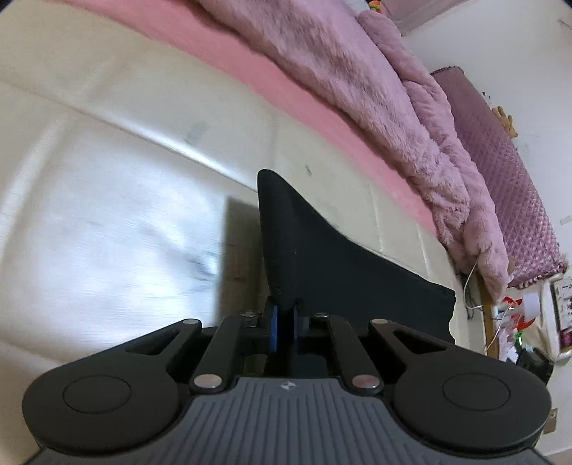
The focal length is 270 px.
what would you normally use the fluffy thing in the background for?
it looks like a blanket, so it's for keeping warm.
Please tell me the depth of the pink sheet at column 286, row 93 as seen from the camera. In millimeters, please. Format: JSON
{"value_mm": 359}
Need depth of the quilted purple cover at column 509, row 186 from the camera. In millimeters, please. Format: JSON
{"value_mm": 1237}
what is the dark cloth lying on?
it's lying on the shiny, pale surface.
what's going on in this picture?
a black gripper is over a dark piece of cloth on a shiny pale surface, with pink bedding and some clutter in the background.
Compute the norm of the vector from the pink sheet at column 286, row 93 to the fluffy mauve blanket at column 394, row 107. In millimeters, please. Format: JSON
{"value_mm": 230}
